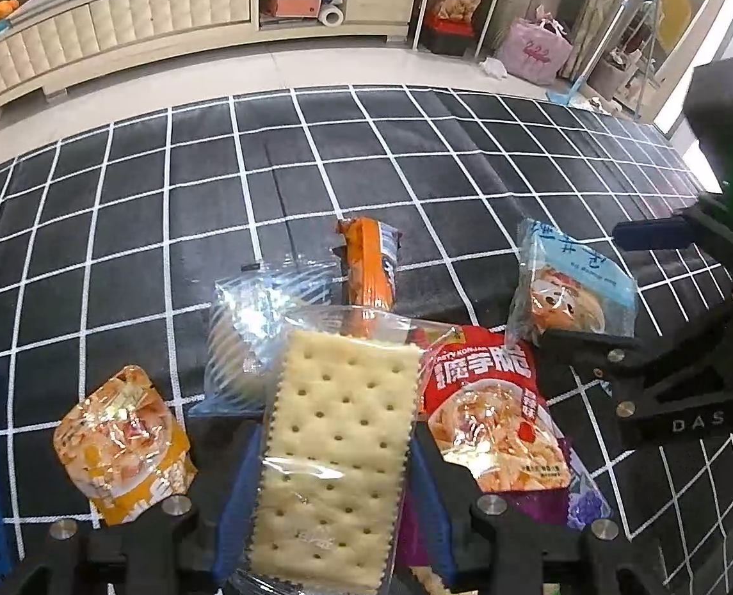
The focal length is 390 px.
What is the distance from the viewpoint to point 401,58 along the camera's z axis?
4.232ft

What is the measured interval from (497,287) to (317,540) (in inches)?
6.70

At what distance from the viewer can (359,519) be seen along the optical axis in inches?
3.88

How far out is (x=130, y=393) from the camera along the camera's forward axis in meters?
0.153

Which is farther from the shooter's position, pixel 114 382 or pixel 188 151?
pixel 188 151

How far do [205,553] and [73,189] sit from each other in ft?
0.879

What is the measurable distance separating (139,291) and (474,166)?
0.240m

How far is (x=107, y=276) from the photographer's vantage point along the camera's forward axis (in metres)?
0.184

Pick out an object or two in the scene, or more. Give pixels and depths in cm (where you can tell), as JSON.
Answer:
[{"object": "orange-yellow pouch", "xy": [123, 449], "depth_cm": 13.6}, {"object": "light-blue bun packet", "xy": [568, 295], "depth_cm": 18.1}, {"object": "red noodle-snack bag", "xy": [491, 411], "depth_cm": 15.2}, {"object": "orange wafer bar", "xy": [368, 270], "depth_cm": 17.7}, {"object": "clear biscuit bag", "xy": [261, 321]}, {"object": "clear-wrapped cracker pack", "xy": [334, 455]}]

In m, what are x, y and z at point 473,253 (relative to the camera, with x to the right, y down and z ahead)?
(0.064, -0.027, 0.230)

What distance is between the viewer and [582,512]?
0.452ft

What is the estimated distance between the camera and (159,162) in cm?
23.5

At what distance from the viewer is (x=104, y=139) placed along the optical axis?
0.245 metres

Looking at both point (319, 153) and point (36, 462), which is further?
point (319, 153)

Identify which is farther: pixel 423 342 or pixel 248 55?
pixel 248 55

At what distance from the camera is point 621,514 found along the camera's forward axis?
6.21 inches

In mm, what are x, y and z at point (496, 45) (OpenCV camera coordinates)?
(583, -1096, 1384)

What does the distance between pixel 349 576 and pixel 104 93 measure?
1.494 metres
